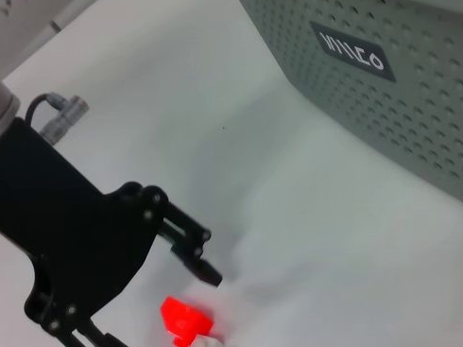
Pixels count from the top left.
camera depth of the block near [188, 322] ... 0.34 meters.
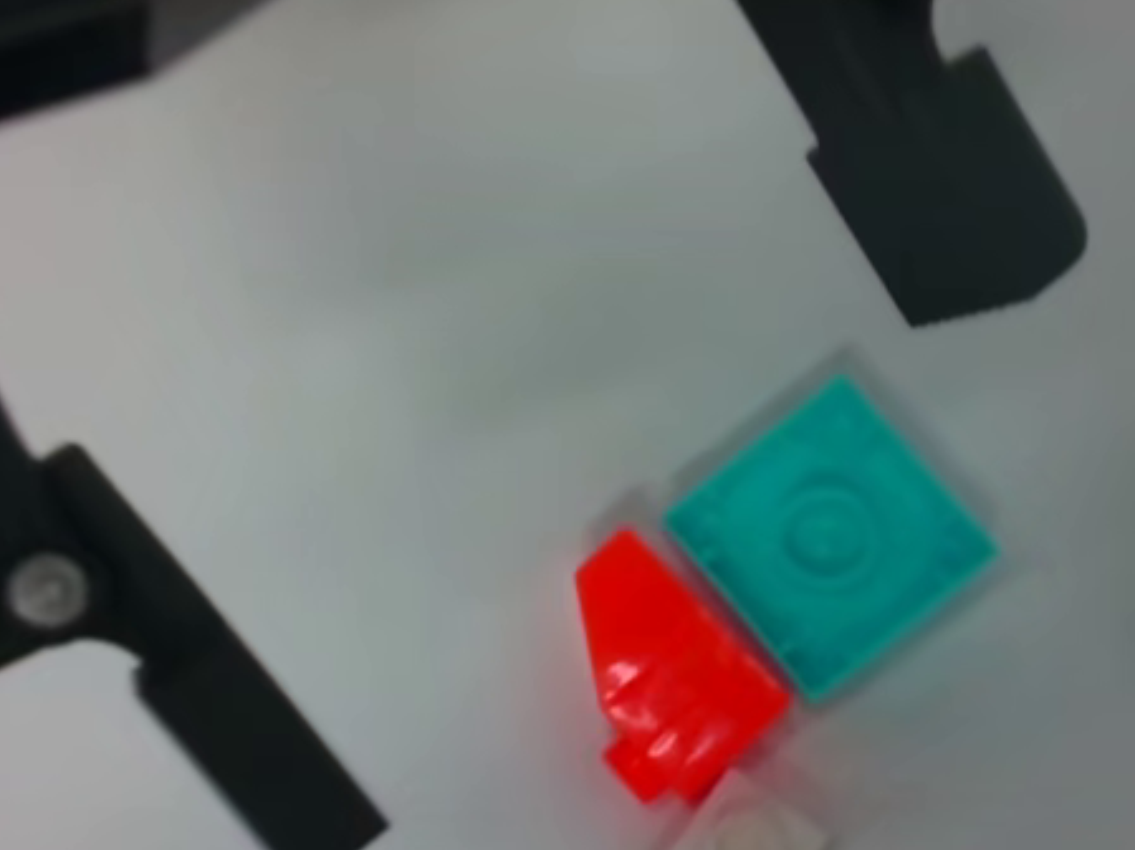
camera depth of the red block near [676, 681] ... 0.20 meters.
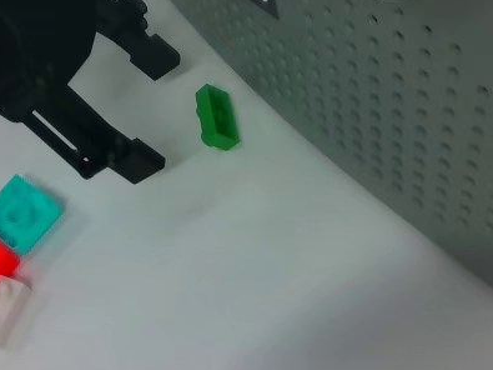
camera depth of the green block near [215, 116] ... 0.37 meters.
